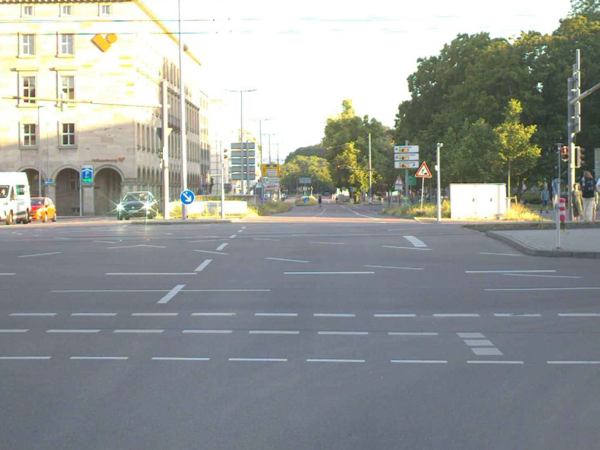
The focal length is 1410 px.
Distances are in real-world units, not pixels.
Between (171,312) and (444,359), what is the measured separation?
5.09 m

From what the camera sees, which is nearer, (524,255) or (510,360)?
(510,360)

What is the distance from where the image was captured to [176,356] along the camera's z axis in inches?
497

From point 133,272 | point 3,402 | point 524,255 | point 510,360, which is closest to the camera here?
point 3,402

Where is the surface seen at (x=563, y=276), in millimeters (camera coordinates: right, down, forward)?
(4066, 794, 21691)

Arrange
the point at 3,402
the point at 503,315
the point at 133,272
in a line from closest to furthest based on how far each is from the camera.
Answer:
the point at 3,402 < the point at 503,315 < the point at 133,272

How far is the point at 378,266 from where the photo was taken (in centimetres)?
2443

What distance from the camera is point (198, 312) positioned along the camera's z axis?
1675cm

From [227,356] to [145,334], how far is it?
2.07 metres

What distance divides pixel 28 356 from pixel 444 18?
25.1m

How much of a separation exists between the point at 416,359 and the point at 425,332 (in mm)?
2256

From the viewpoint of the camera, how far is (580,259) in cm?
2526

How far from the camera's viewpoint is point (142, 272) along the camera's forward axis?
23237 mm

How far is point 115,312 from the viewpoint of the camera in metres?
16.9

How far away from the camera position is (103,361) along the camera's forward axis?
483 inches

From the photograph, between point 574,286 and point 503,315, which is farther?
point 574,286

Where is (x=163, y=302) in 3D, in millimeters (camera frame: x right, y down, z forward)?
(-1736, 976, 17954)

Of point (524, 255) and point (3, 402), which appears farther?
point (524, 255)

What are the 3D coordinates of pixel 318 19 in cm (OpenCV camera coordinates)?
(48, -522, 3601)

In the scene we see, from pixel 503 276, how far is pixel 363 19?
15340 mm

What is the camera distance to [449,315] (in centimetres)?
1644

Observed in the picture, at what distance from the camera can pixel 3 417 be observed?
9.47m

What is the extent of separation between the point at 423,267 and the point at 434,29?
1655 centimetres
